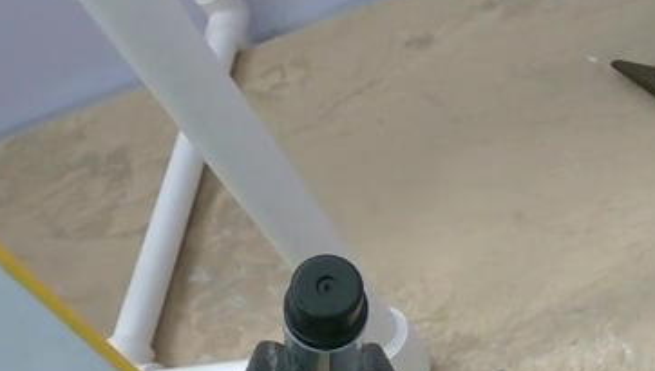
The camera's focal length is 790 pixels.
distance the point at (85, 134) to the marker at (326, 306) (centimetres) ... 67.0
far object the point at (85, 134) vs the marker at (326, 306) ... point at (85, 134)
the point at (429, 22) depth (from camera) (centimetres) ... 61.0
the point at (373, 152) range from camera (centimetres) ... 54.5
the point at (388, 198)/the point at (183, 169) closer to camera ... point at (388, 198)
how much farther the point at (465, 275) is than the point at (596, 355) (centimetres) ... 6.5
true distance the point at (465, 275) to the point at (183, 169) (centimetres) ... 24.2
